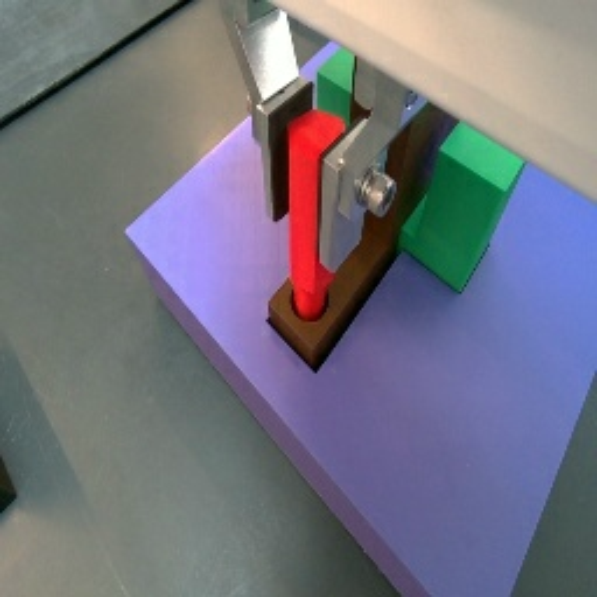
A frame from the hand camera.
Comparing how far point (500, 92) and point (441, 180) are from the camera, the nearer is point (500, 92).
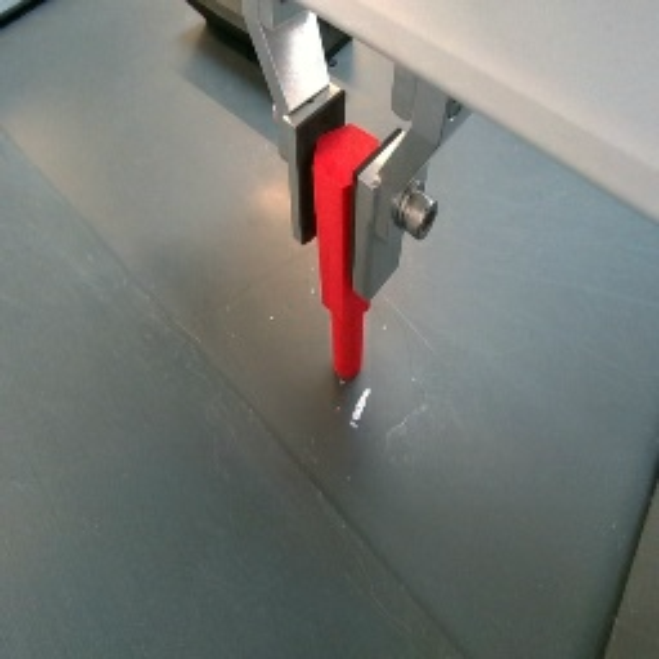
Comparing how far point (459, 88) and point (379, 544) are from the camera, the nearer is point (459, 88).
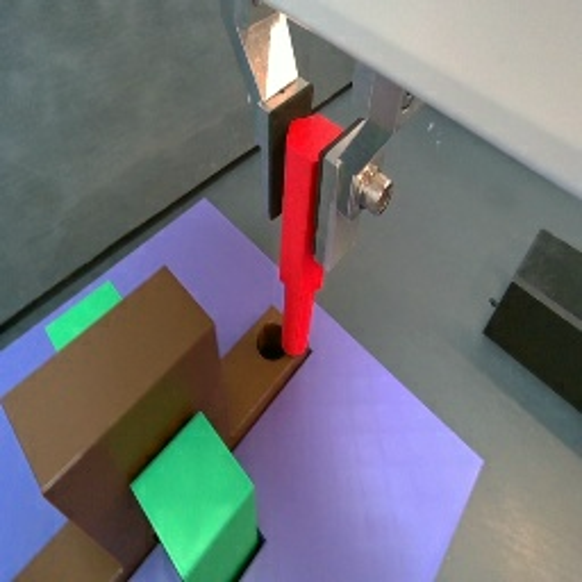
Comparing how far point (126, 501) and point (439, 128) are from the camera, the nearer is point (126, 501).
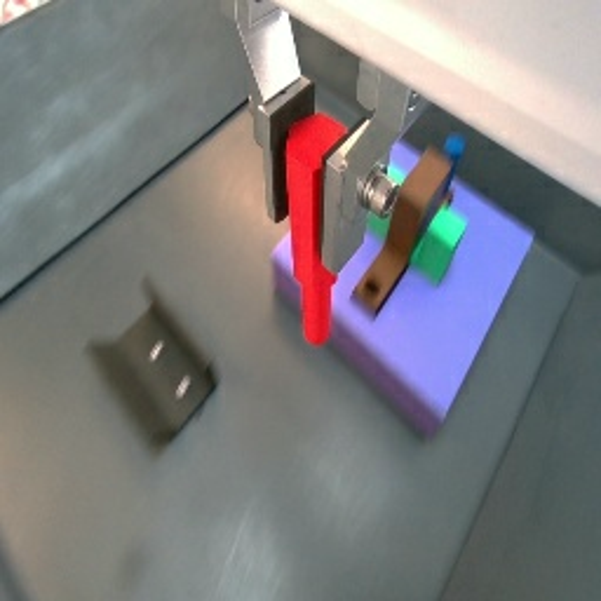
Comparing how far point (24, 273) and point (273, 566) are from the camera, the nearer is point (273, 566).
